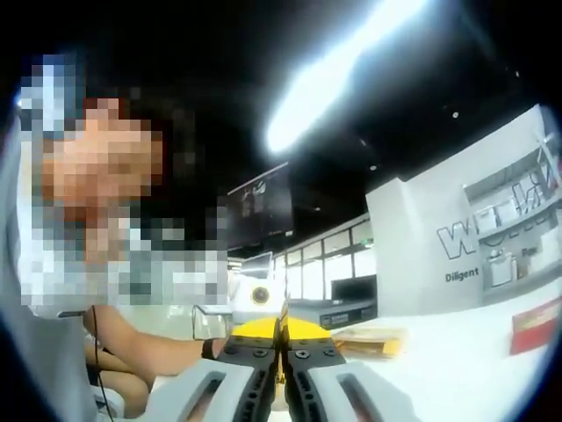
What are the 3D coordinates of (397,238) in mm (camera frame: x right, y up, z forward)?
(1714, -124, 2330)

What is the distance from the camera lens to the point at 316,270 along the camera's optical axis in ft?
15.528

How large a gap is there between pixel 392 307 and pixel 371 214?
1507mm

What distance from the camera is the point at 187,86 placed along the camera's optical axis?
1399 mm

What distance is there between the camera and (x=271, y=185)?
2.774ft

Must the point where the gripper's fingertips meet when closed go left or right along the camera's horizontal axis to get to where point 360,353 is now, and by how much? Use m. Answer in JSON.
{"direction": "right", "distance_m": 0.222}

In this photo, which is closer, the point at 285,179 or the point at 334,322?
the point at 285,179

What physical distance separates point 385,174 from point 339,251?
218.4 cm

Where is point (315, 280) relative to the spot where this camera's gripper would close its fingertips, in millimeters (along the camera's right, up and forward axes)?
(923, -1247, 4556)

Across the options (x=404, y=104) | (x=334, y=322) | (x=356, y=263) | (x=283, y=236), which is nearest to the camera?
(x=283, y=236)

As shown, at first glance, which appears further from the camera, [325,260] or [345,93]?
[325,260]

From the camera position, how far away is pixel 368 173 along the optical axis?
104.27 inches

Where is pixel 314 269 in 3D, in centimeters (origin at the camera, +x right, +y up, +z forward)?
(92.3, -104.0, 479.2)

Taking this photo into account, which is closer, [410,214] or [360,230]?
[410,214]

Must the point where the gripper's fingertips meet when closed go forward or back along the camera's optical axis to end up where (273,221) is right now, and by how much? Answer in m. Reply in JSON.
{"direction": "forward", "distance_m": 0.655}

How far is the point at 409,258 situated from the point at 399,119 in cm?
186.7

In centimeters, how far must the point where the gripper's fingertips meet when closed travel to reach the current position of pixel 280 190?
71.2

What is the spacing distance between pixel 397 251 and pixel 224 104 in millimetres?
2967

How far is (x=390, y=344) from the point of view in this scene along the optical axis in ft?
1.169

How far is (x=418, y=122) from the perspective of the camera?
1.584 meters

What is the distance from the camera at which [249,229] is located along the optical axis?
87.5 cm

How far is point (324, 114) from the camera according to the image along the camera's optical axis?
6.128ft

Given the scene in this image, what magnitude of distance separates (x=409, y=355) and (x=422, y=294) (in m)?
2.275

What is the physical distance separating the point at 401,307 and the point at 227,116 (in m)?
3.356

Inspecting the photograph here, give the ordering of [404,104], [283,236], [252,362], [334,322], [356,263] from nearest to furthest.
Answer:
[252,362]
[283,236]
[404,104]
[334,322]
[356,263]

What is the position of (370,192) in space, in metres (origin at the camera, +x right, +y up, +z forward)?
(1.563, 0.659, 2.910)

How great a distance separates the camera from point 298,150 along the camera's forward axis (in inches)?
94.50
